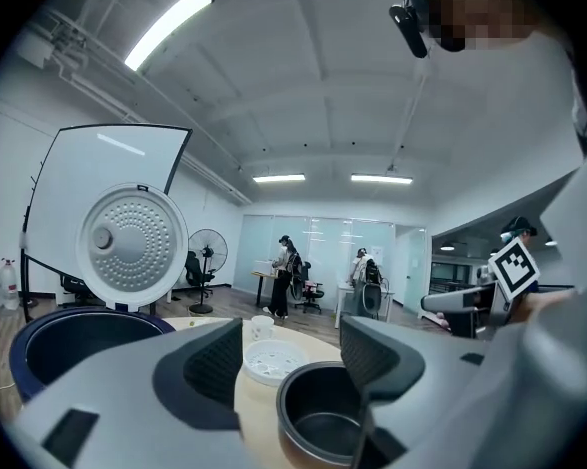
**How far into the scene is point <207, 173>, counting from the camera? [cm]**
299.9 cm

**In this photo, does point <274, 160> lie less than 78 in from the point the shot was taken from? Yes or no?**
no

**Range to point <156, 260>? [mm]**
255 mm

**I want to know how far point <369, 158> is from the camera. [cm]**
306.6 cm

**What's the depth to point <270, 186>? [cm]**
472.8 cm

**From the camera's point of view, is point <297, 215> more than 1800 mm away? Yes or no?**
yes

